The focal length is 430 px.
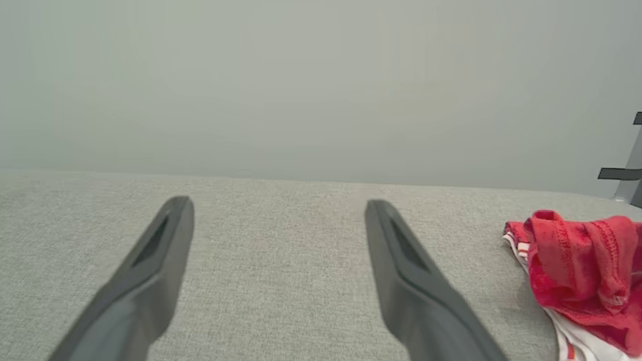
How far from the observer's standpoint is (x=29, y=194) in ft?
1.40

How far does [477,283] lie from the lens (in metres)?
0.34

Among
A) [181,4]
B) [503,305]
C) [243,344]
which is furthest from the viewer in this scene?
[181,4]

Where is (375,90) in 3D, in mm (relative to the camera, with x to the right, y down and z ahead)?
(82, -138, 675)

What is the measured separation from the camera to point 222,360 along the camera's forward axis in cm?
25.8

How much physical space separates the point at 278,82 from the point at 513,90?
0.35 meters

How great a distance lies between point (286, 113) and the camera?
0.70 m

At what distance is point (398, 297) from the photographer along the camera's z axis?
0.08 metres

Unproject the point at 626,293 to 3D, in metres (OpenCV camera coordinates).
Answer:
(0.186, 0.069, 0.286)

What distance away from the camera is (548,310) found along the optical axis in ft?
1.01

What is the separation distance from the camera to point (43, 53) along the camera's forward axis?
65.9cm

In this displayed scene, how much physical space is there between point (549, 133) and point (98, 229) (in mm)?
652

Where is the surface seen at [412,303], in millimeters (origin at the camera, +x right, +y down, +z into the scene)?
(16, 22, 81)

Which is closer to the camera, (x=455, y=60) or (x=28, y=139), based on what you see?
(x=455, y=60)

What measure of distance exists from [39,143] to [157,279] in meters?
0.83

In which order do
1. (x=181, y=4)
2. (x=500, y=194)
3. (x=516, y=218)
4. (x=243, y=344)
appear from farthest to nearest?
(x=181, y=4) → (x=500, y=194) → (x=516, y=218) → (x=243, y=344)

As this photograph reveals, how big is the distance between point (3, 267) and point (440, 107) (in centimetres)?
60.0

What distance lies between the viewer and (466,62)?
25.76 inches

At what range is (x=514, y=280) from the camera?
1.143ft

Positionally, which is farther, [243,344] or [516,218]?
[516,218]

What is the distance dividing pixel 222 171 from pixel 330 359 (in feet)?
1.74

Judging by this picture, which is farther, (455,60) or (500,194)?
(455,60)

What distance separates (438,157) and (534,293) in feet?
1.43
